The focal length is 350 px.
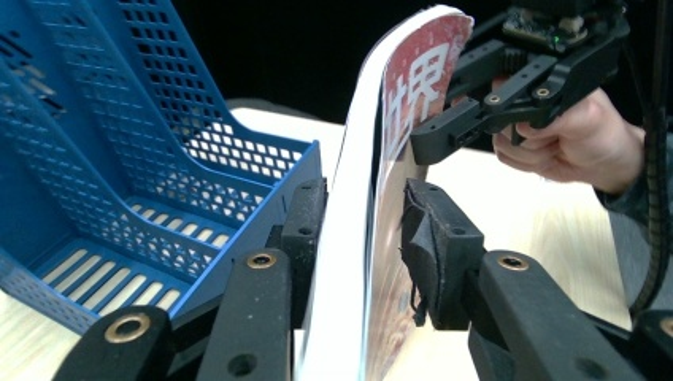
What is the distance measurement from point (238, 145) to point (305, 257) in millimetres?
398

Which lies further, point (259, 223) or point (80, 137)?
point (80, 137)

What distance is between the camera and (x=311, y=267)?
7.6 cm

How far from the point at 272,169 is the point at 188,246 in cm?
16.7

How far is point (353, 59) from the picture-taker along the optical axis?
1.37m

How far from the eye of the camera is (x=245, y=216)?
1.283 feet

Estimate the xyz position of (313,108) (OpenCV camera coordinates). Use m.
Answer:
(-0.111, -0.394, 1.660)

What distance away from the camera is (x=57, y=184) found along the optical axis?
0.34 m

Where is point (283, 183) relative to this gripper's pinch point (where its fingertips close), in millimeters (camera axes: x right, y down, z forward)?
(-61, -15, 219)

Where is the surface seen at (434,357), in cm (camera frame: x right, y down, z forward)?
(8.4, 14.4, 29.4)

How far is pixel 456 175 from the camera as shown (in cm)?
47.6

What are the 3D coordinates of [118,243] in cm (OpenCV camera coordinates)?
(-24.0, 5.8, 37.7)

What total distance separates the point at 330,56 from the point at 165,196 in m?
1.13

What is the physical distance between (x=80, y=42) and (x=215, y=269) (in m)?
0.25

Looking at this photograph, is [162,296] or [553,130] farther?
[162,296]

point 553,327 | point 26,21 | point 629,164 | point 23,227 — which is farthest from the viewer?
point 23,227

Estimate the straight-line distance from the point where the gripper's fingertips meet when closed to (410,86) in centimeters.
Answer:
8.0

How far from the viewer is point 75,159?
290 millimetres

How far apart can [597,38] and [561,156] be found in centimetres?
8.4

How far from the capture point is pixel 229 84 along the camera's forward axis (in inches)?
70.52

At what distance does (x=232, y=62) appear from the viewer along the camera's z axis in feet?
5.45

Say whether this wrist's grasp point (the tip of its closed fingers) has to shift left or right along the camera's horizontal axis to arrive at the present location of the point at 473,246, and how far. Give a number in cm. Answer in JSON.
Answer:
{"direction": "right", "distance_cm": 2.1}

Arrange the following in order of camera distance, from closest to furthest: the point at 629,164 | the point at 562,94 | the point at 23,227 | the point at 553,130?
the point at 562,94 < the point at 553,130 < the point at 629,164 < the point at 23,227

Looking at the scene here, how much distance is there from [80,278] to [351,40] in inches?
47.60

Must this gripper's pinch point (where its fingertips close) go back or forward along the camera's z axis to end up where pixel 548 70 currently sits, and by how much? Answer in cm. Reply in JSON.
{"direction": "forward", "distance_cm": 7.4}

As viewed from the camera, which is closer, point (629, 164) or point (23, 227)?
point (629, 164)

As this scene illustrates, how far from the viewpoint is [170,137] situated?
0.35 meters
